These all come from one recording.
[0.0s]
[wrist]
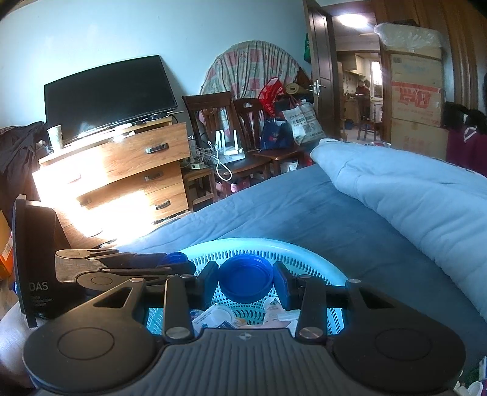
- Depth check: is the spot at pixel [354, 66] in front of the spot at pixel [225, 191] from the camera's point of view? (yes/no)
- No.
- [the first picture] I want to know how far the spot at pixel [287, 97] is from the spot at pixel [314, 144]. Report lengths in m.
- Close to 0.52 m.
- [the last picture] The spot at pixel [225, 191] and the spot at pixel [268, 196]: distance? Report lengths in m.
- Somewhere around 0.74 m.
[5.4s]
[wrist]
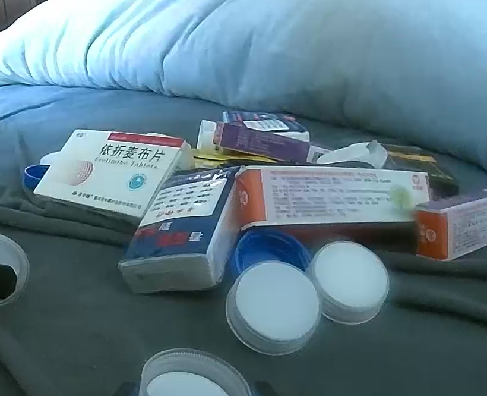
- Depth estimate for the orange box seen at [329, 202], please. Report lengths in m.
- 0.22 m from the camera.
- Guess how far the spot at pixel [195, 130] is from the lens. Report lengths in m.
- 0.47 m, roughly.
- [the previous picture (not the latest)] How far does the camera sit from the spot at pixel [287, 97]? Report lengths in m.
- The camera is 1.94 m from the spot at pixel [287, 97].
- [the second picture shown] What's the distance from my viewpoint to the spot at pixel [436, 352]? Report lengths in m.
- Depth: 0.17 m.
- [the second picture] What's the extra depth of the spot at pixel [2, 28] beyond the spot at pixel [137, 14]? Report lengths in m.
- 1.43 m behind.
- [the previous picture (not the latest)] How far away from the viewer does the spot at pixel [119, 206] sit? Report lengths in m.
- 1.15 m from the camera.
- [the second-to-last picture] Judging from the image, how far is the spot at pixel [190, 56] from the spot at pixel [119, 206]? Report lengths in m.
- Close to 1.27 m.
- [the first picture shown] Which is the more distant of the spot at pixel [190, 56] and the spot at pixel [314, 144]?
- the spot at pixel [314, 144]
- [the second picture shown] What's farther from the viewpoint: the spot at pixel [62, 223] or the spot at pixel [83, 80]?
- The more distant is the spot at pixel [83, 80].
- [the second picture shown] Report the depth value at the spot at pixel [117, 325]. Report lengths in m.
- The camera is 0.18 m from the spot at pixel [117, 325].
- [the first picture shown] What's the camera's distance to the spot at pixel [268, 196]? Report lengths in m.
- Approximately 0.87 m.
